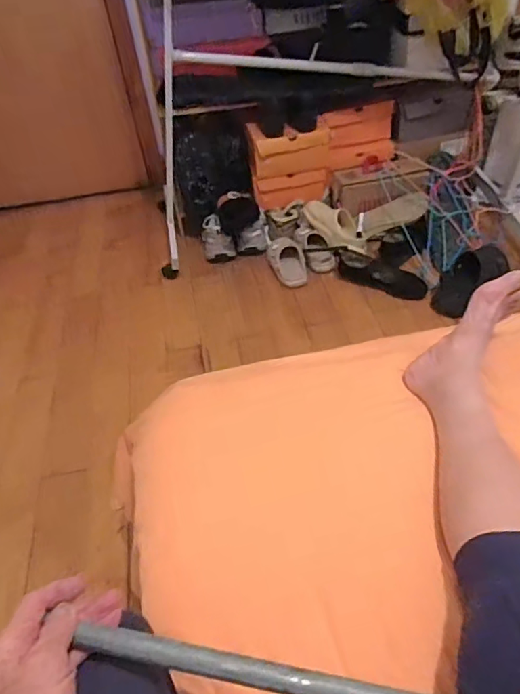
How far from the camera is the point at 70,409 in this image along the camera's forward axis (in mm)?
1205

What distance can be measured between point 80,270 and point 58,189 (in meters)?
0.55

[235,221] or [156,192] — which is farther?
[156,192]

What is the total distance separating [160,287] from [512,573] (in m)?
1.21

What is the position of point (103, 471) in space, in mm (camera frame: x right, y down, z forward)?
(-324, 258, 1082)

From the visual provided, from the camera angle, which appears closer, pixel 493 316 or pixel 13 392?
pixel 493 316

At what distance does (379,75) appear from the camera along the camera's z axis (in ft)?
4.92

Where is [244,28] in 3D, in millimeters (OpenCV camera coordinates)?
(-44, -888, 1454)

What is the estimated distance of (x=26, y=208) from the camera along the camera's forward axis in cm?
189.7

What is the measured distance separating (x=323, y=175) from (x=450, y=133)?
0.40 m

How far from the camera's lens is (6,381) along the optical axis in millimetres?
1268

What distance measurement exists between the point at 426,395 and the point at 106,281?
1142 millimetres

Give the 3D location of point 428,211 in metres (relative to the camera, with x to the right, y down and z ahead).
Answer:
(0.474, -0.381, 1.460)

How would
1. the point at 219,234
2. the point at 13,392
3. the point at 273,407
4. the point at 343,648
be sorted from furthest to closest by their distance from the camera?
the point at 219,234, the point at 13,392, the point at 273,407, the point at 343,648

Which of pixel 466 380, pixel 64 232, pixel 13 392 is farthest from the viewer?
pixel 64 232

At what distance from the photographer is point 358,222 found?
1.50 metres

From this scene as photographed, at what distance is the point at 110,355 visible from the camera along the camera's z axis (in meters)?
1.30

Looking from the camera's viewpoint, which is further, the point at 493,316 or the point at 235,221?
the point at 235,221

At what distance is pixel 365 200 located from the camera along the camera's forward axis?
1.52m

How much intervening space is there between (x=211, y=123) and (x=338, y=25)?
0.45 metres

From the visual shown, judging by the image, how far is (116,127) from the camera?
2041mm

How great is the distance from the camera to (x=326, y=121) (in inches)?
59.58

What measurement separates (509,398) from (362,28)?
1.21 m
